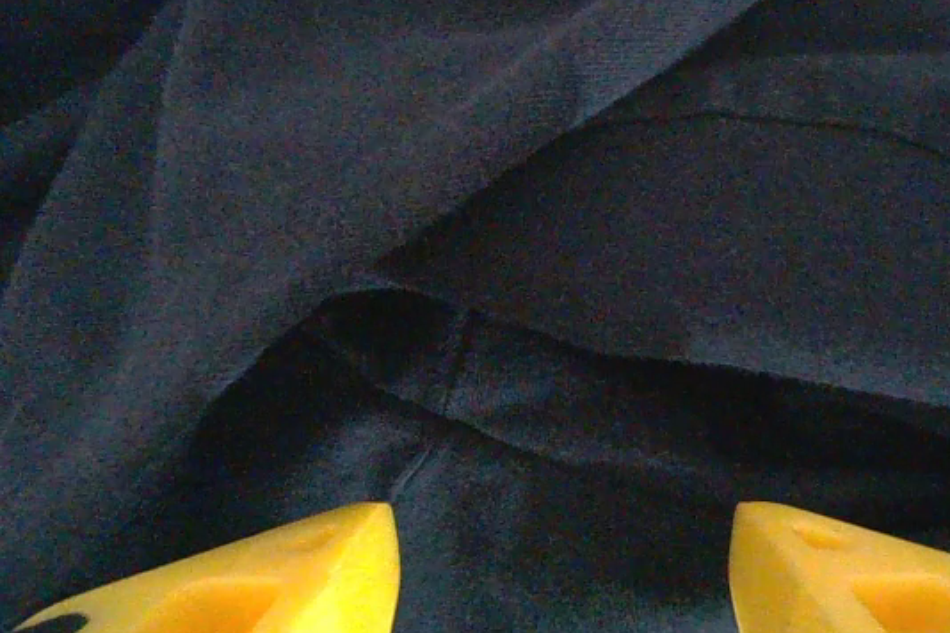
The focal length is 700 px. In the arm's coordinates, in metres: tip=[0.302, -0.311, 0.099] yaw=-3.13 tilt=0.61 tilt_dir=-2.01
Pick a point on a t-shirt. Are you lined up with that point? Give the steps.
T-shirt: pixel (676, 168)
Spot straight below the gripper: (541, 517)
Offset right in the image: about 0.016 m
Offset up in the image: about 0.051 m
Image right, in the arm's axes = (cos(yaw), sin(yaw)) = (cos(-3.13), sin(-3.13)) = (-1.000, -0.012)
Image up, in the arm's axes = (-sin(yaw), cos(yaw)) = (0.012, -1.000)
Move = offset right * image right + offset up * image up = 0.016 * (-1.000, -0.012) + 0.051 * (0.012, -1.000) = (-0.015, -0.051) m
Target = tip + move = (0.302, -0.311) + (-0.015, -0.051) = (0.287, -0.362) m
Length of the move = sqrt((-0.015)^2 + (-0.051)^2) = 0.053 m
Lined up (within 0.02 m)? 0.053 >= 0.02, so no
